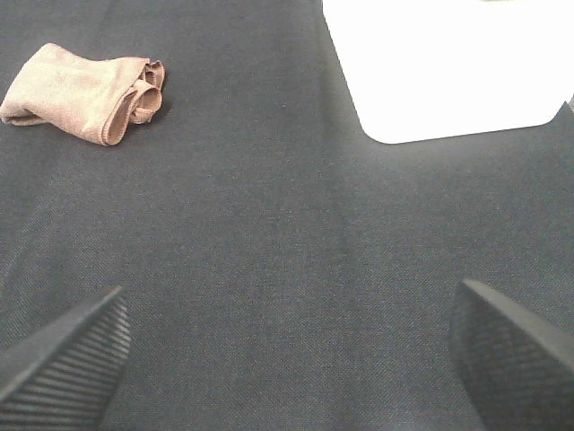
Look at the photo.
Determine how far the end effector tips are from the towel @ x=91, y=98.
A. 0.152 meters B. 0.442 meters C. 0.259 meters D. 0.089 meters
B. 0.442 meters
